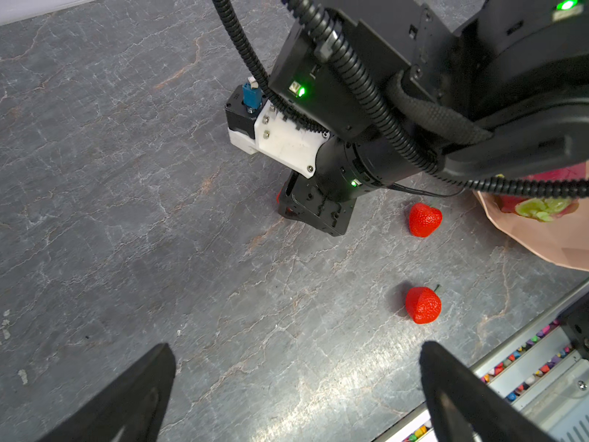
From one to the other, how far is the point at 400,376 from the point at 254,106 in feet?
1.045

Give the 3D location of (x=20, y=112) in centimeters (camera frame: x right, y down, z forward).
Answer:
(-38.2, -14.2, 33.7)

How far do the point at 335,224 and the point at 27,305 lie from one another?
1.175 feet

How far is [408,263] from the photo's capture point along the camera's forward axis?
0.331 metres

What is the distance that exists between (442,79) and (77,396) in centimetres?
41.2

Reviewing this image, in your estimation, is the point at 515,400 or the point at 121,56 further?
the point at 121,56

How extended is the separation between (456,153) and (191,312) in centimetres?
29.4

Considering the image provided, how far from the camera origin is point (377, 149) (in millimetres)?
169

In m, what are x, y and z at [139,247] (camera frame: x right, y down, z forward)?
(-0.193, 0.031, 0.306)

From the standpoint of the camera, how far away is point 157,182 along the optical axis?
32.9cm

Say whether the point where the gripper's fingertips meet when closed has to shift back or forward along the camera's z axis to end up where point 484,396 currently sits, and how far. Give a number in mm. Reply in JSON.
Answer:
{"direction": "back", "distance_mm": 27}

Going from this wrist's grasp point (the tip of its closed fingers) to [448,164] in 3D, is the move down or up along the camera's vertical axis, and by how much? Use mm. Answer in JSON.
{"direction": "up", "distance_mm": 77}

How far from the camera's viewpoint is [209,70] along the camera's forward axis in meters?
0.382

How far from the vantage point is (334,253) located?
32.6 centimetres

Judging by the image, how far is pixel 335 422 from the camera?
0.278m

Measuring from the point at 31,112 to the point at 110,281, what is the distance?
0.852 feet

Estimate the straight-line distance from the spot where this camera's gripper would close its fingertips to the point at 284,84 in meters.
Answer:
0.124

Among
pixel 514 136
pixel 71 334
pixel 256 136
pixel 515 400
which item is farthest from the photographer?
pixel 515 400

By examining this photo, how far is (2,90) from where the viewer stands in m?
0.343

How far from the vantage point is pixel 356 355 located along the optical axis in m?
0.297

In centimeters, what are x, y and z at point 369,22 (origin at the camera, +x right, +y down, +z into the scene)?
(3.1, -7.8, 10.4)

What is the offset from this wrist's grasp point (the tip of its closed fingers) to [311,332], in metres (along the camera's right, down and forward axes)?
(0.023, 0.074, 0.204)

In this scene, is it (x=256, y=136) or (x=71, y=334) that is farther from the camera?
(x=71, y=334)

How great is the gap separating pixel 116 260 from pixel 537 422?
0.534 meters

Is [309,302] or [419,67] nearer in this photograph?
[419,67]

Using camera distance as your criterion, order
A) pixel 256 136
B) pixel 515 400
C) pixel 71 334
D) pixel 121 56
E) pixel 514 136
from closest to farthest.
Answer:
pixel 514 136
pixel 256 136
pixel 71 334
pixel 515 400
pixel 121 56

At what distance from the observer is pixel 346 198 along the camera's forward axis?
22.3cm
